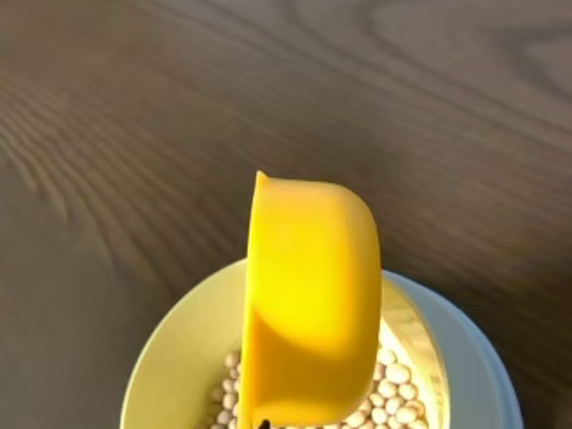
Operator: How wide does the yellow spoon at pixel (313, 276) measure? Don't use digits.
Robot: Three centimetres.
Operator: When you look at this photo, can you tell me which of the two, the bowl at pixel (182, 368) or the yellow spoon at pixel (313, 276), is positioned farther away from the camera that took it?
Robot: The bowl.
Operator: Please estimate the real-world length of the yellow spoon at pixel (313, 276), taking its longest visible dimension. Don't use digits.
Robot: Five centimetres.
